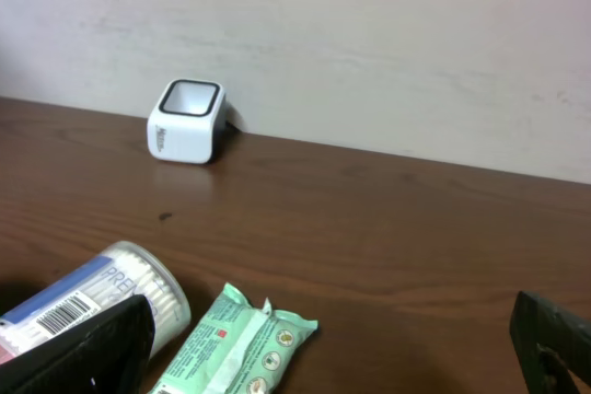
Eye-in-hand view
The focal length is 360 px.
Should the jaws be shifted right to match up with the green packet at (231, 360)?
a. Yes
b. No
b
Advance the TCP 12cm along its approach direction: would it remain short of the green packet at (231, 360)?
a. No
b. Yes
a
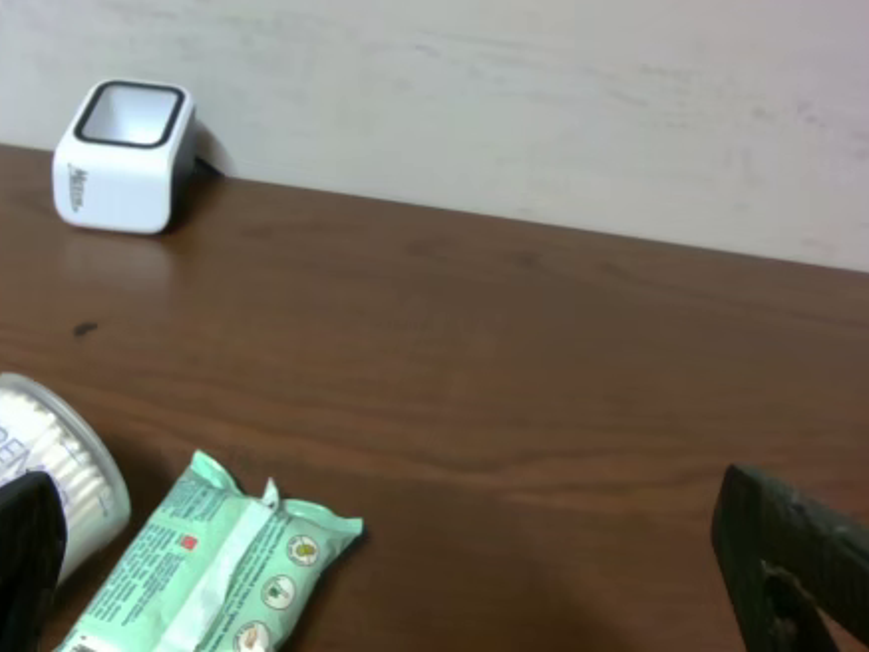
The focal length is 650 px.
Should the jaws be shifted right to match up with the pale green wipes packet at (227, 559)?
a. Yes
b. No
b
Advance the TCP 6.2cm along its approach direction: would it remain short of the pale green wipes packet at (227, 559)?
a. No
b. Yes
b
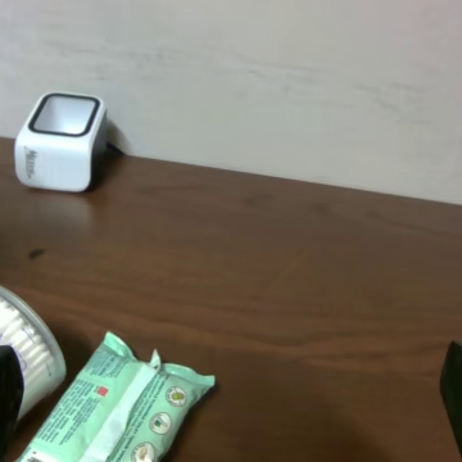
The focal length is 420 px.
Should the jaws be shifted right to match up with the pale-green wipes pack at (113, 422)?
a. Yes
b. No
b
Advance the TCP 4.6cm along its approach direction: would it remain short of the pale-green wipes pack at (113, 422)?
a. No
b. Yes
b
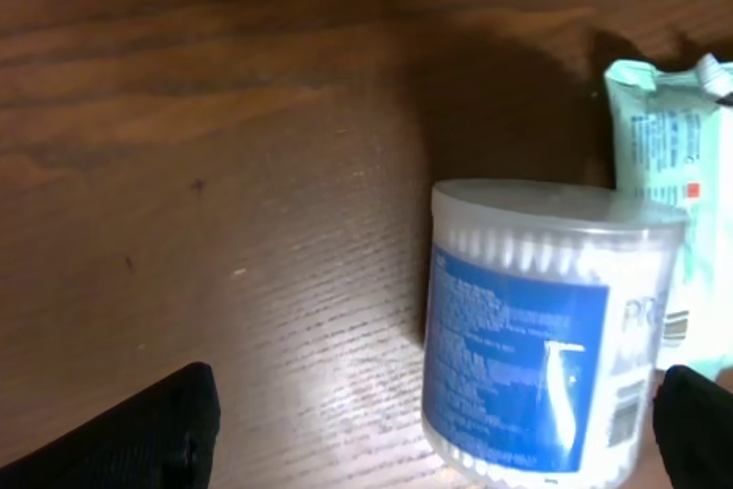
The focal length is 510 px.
Should the jaws be shifted right to match up with the pale green wipes packet at (710, 119)?
a. No
b. Yes
b
Advance the TCP 20cm along its approach direction: would it remain short of the pale green wipes packet at (710, 119)?
a. No
b. Yes
a
